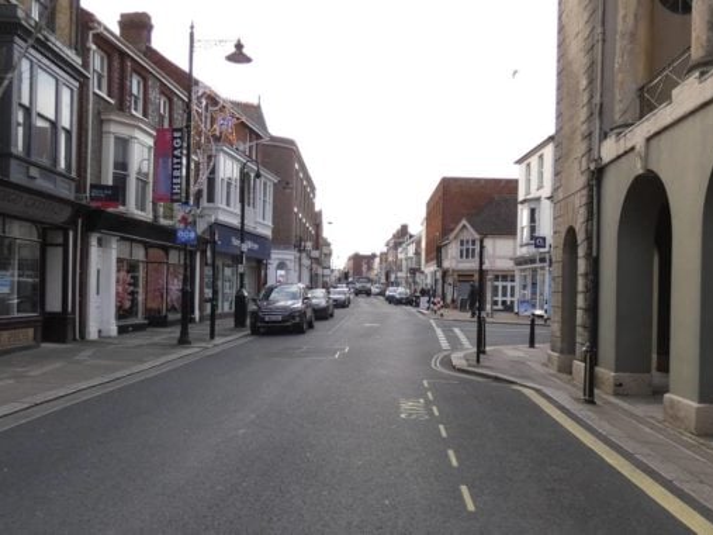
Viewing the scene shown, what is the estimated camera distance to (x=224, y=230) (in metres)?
34.2

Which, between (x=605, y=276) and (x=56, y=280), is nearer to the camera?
(x=605, y=276)

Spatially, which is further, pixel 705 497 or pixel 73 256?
pixel 73 256

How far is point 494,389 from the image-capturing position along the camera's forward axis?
537 inches

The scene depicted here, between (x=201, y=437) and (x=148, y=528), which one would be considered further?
(x=201, y=437)

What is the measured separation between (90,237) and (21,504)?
16.3 meters

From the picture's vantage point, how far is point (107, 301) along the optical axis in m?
22.7

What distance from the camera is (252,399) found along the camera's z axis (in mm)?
11476

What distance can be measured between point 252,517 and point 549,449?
406 centimetres

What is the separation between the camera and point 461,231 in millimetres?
62627

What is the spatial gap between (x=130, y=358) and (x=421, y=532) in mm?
12965

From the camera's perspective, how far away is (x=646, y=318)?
12787 mm

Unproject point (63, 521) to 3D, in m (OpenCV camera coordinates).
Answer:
(-2.17, 1.88, 5.50)

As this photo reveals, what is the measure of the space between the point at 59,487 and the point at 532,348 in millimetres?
18023

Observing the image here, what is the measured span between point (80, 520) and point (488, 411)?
6721 millimetres

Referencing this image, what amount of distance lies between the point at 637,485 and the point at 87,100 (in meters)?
18.6

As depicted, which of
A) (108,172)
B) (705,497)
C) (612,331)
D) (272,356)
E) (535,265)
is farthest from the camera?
(535,265)

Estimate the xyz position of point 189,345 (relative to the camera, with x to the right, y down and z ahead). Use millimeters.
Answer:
(-4568, 2130, 20297)

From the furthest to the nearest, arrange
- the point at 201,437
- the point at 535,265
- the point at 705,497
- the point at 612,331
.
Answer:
1. the point at 535,265
2. the point at 612,331
3. the point at 201,437
4. the point at 705,497

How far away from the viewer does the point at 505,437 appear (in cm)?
904

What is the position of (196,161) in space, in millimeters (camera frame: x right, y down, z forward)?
(-6595, -4366, 30589)

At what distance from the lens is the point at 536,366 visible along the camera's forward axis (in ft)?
57.0

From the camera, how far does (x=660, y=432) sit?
9.60m
